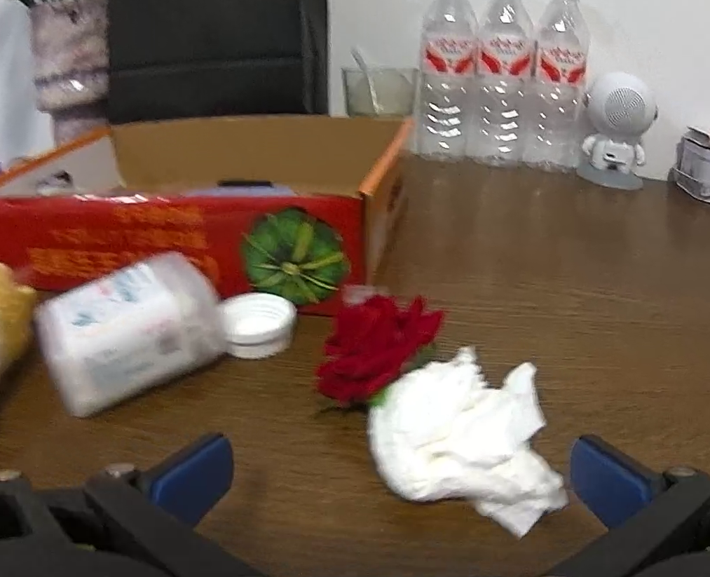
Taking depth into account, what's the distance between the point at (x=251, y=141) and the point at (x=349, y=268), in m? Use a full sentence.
The estimated distance from the point at (x=349, y=268) to the point at (x=251, y=141) is 0.270 m.
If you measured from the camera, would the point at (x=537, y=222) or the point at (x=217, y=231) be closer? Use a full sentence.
Of the point at (x=217, y=231) and the point at (x=537, y=222), the one nearer the lens is the point at (x=217, y=231).
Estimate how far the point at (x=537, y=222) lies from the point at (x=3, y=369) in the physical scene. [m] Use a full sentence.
Going straight from the point at (x=3, y=369) to the point at (x=537, y=222) covers 0.410 m.
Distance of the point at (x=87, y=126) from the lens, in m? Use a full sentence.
Looking through the camera, the point at (x=87, y=126) is about 0.602 m away.
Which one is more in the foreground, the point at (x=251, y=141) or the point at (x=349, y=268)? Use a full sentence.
Between the point at (x=251, y=141) and the point at (x=349, y=268), the one more in the foreground is the point at (x=349, y=268).
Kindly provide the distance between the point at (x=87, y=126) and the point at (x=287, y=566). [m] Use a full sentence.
A string stretched from the point at (x=87, y=126) to the point at (x=287, y=566) would measure 0.634 m.
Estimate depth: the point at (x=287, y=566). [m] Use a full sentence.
As far as I can tell, the point at (x=287, y=566) is 0.157 m from the camera.
